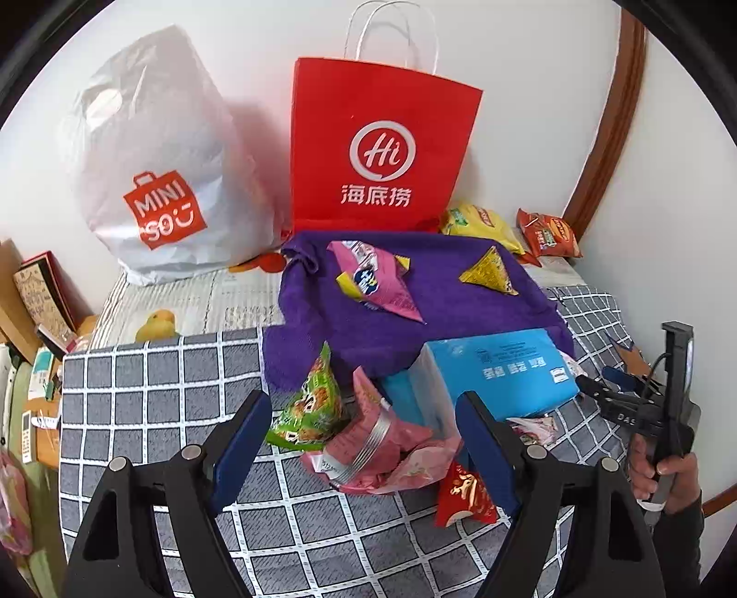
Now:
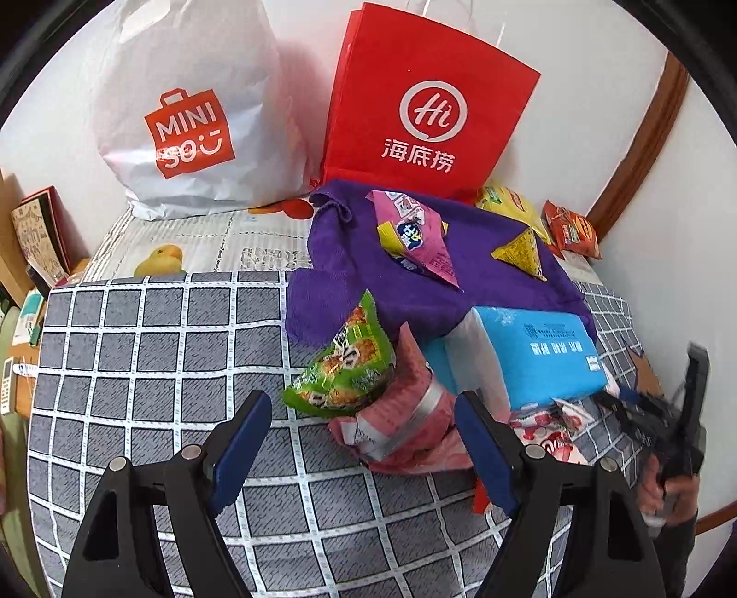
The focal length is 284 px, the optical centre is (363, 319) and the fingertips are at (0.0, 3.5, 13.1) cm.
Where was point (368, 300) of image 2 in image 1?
[326, 351]
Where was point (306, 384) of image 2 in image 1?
[282, 425]
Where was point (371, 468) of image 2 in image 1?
[342, 490]
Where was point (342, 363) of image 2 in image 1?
[305, 407]
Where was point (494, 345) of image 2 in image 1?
[443, 377]
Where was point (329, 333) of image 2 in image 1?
[300, 380]
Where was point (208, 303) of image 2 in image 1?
[200, 362]
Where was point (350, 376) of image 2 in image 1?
[311, 418]
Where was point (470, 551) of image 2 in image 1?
[440, 559]
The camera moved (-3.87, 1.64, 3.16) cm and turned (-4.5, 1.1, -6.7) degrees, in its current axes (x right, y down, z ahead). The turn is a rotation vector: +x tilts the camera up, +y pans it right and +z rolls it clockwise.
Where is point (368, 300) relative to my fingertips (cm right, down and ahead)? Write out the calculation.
Match in image 1: (326, 351)
Lens distortion: small
Without the rotation = (326, 351) rotated by (4.5, -1.1, 6.7) degrees = (318, 324)
Disparity in x = 318 - 368 = -50 px
Pixels from centre = 318 - 363 = -45 px
Depth = (focal length · move right - pixels from centre · move ahead) / disparity = (284 · (-3.87) - (-45) · 3.16) / (-50) = (-1099.08 - (-142.2)) / (-50) = -956.88 / (-50) = 19.1 cm
Right of the camera = (x - centre x) · depth / focal length = (368 - 363) · 19.1 / 284 = 0.3 cm
Down from the camera = (y - centre y) · depth / focal length = (300 - 319) · 19.1 / 284 = -1.3 cm
Offset = (right, down, depth) - fingertips = (0.3, -1.3, 19.1) - (0.0, 3.5, 13.1) = (0.3, -4.8, 6.0) cm
Would the fingertips close on that exact spot? no
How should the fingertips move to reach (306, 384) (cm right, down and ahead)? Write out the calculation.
Match in image 1: (282, 425)
Lens distortion: too large to triangulate
Depth by eye ≈ 17.4 cm
Right of the camera ≈ -3.6 cm
Down from the camera ≈ 4.1 cm
Offset = (right, down, depth) - fingertips = (-3.6, 4.1, 17.4) - (0.0, 3.5, 13.1) = (-3.6, 0.6, 4.3) cm
Would the fingertips close on that exact spot? no
